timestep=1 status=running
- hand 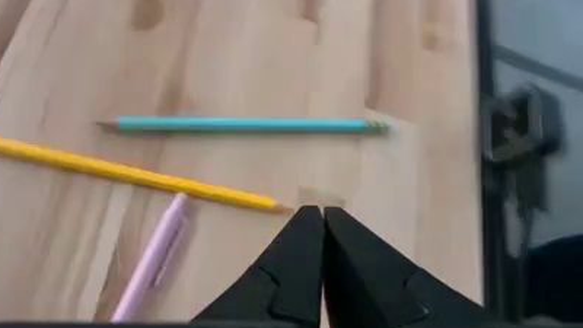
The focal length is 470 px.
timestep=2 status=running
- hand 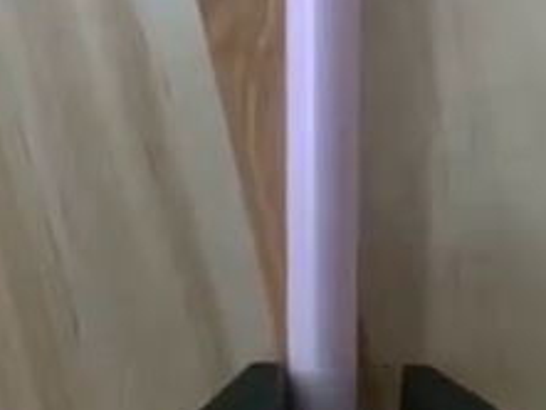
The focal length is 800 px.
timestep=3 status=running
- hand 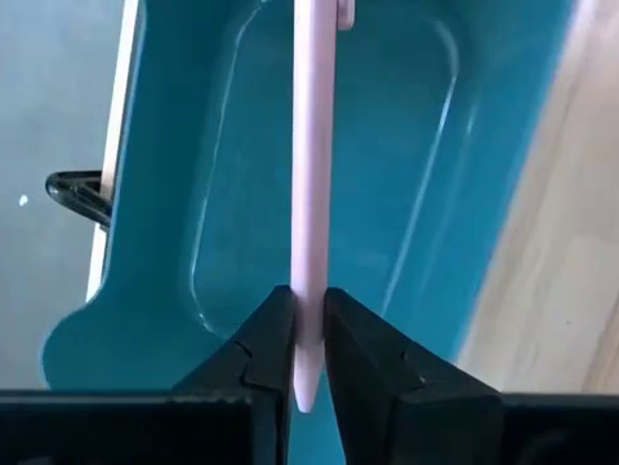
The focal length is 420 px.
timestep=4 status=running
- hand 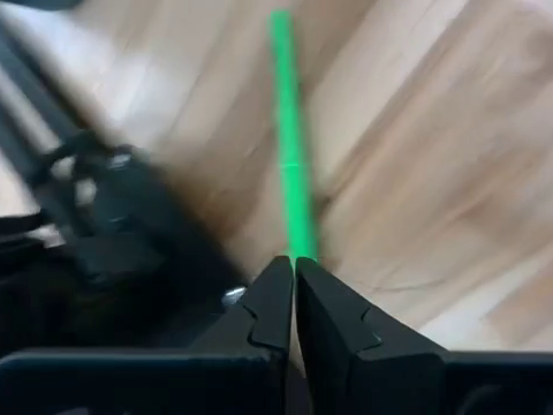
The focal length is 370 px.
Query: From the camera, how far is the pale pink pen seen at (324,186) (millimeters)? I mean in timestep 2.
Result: Approximately 98 millimetres
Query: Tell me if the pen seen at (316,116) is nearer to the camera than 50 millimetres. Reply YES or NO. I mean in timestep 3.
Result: NO
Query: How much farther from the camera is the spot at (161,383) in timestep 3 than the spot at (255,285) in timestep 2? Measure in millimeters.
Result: 130 millimetres
